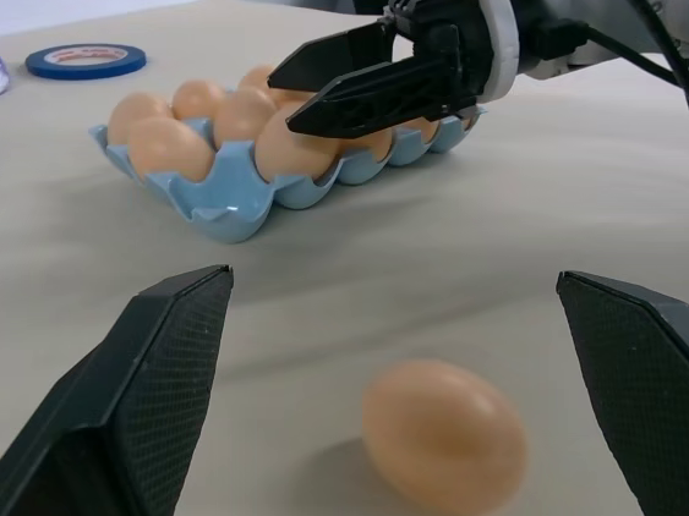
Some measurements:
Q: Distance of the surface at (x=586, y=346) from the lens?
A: 0.091 m
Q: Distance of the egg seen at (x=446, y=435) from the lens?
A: 0.126 m
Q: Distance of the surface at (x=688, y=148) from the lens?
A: 0.387 m
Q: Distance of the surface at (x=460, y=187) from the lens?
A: 0.312 m
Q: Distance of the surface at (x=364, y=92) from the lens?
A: 0.215 m
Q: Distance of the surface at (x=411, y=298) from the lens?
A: 0.218 m
